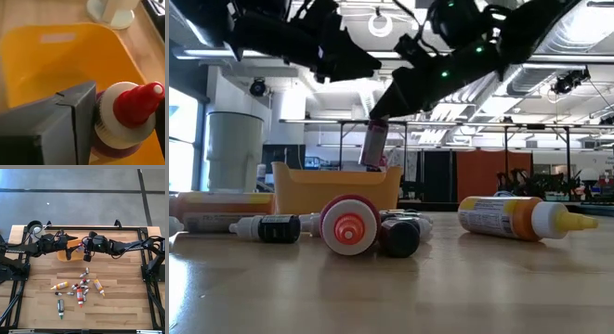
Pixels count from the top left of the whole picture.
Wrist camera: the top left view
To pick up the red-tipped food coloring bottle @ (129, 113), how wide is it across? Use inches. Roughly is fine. 1 in
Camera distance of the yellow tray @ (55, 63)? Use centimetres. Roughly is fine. 30 cm
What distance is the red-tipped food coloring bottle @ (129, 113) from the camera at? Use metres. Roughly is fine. 0.08 m
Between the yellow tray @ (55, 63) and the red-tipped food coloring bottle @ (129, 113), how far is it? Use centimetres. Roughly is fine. 23 cm
